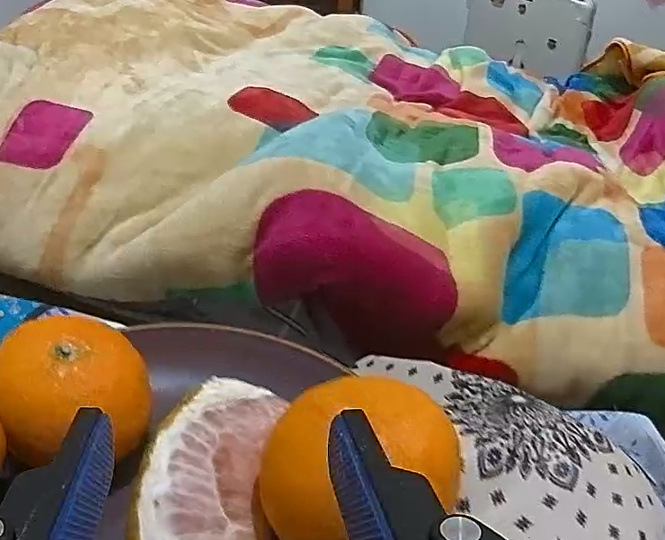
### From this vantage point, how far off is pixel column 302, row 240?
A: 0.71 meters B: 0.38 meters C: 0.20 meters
B

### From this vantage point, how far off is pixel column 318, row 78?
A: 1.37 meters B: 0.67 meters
B

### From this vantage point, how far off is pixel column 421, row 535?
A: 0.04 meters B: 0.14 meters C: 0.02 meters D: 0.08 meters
D

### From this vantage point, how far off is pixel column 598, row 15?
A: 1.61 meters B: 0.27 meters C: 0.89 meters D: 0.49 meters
A

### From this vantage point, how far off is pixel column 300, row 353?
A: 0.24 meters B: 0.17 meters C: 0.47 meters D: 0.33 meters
A

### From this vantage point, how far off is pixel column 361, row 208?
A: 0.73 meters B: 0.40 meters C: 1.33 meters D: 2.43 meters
B

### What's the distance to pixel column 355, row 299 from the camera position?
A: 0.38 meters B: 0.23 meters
A

